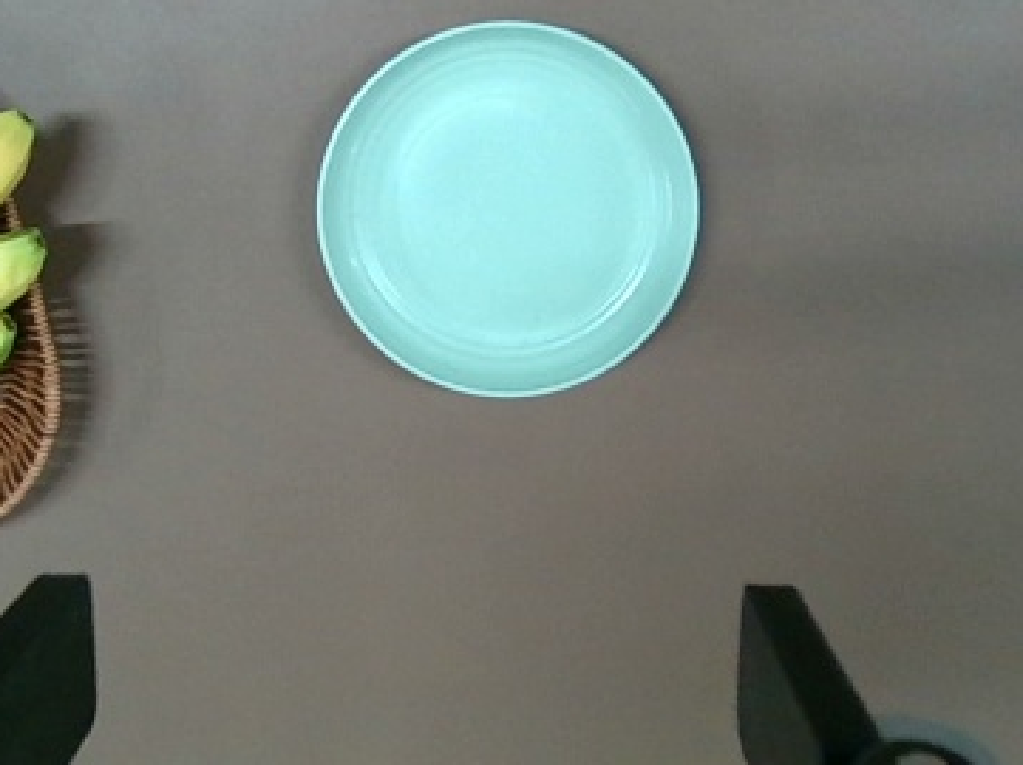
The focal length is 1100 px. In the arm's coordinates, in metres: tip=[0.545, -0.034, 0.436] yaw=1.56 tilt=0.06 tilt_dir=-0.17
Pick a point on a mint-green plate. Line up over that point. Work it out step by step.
Mint-green plate: at (508, 205)
Spot straight below the gripper: (476, 230)
Gap right in the image ≈ 0.018 m
Gap up in the image ≈ 0.013 m
Image right, in the arm's axes = (cos(yaw), sin(yaw)) = (cos(1.56), sin(1.56)) = (0.011, 1.000)
Image up, in the arm's axes = (-sin(yaw), cos(yaw)) = (-1.000, 0.011)
Move = gap right × image right + gap up × image up = 0.018 × (0.011, 1.000) + 0.013 × (-1.000, 0.011) = (-0.013, 0.018) m
Goal = tip + move = (0.545, -0.034) + (-0.013, 0.018) = (0.532, -0.016) m
Distance to move = √((-0.013)² + 0.018²) = 0.022 m
Already lined up (within 0.02 m)? 0.022 ≥ 0.02, so no
